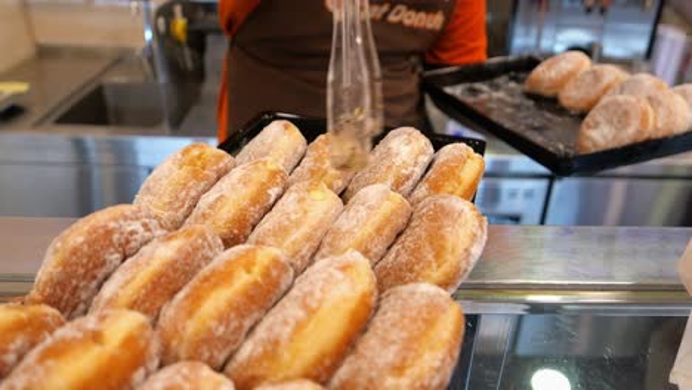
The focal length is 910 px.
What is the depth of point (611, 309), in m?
0.722
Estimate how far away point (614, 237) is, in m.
0.790
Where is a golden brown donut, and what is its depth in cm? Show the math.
Position in the image: (90, 256)
Edges: (28, 303), (144, 209)
Size in the image = sqrt((144 - 28)^2 + (303 - 209)^2) = 149 px
Actual size ≈ 10.4 cm
Distance = focal length * actual size / size in the image = 910 * 10.4 / 149 = 63.5 cm
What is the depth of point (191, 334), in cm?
59.0
